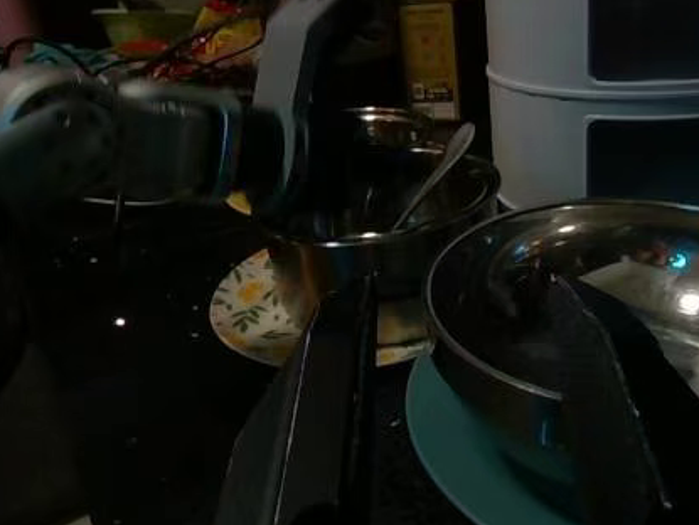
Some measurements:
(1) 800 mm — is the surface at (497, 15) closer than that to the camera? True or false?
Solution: true
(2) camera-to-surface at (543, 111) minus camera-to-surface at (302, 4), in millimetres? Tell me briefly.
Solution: Approximately 92 mm.
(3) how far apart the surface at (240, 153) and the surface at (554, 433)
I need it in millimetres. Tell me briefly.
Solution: About 205 mm apart.
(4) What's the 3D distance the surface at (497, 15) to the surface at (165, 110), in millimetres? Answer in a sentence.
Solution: The distance is about 267 mm.
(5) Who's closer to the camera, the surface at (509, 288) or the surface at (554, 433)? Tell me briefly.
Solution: The surface at (554, 433), by the look of it.
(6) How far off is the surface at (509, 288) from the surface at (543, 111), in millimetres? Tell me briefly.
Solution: Best guess: 183 mm.
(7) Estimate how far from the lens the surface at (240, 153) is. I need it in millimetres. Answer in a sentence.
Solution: It's roughly 345 mm from the lens.
